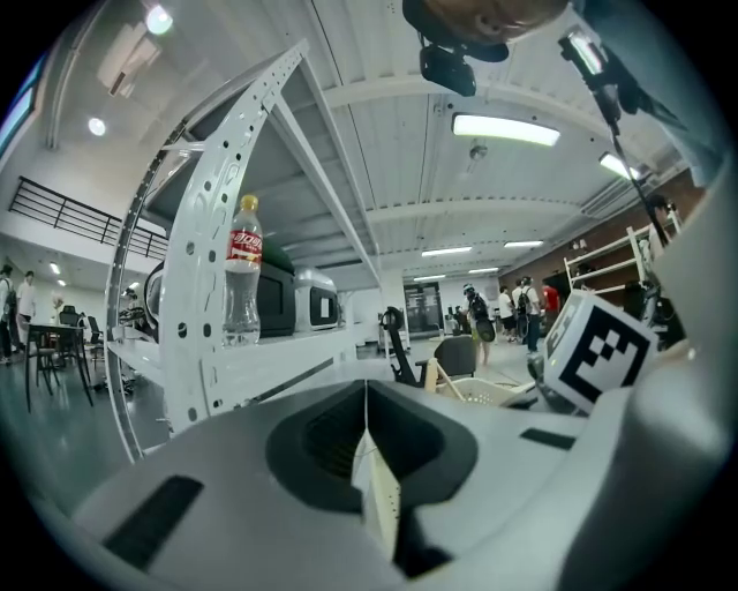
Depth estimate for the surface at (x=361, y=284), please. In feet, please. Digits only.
5.6
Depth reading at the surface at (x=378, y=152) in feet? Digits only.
5.5
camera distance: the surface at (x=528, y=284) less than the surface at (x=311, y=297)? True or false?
false
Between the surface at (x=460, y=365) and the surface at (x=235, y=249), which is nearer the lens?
surface at (x=235, y=249)
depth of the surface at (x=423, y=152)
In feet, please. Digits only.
5.5
